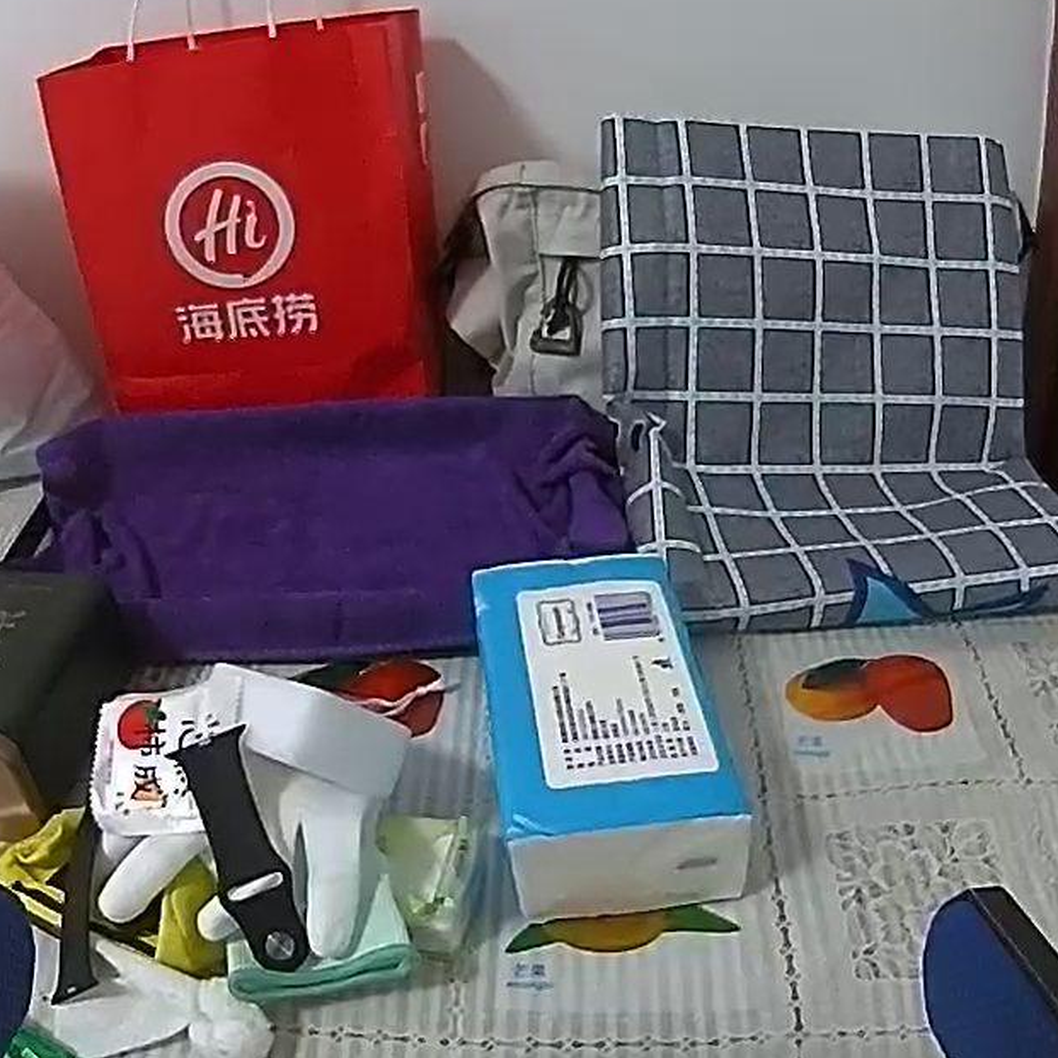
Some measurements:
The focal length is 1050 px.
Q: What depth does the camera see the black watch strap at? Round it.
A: Maybe 36 cm.
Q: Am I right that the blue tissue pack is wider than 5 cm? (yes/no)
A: yes
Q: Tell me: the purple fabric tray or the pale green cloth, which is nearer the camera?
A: The pale green cloth is nearer the lens.
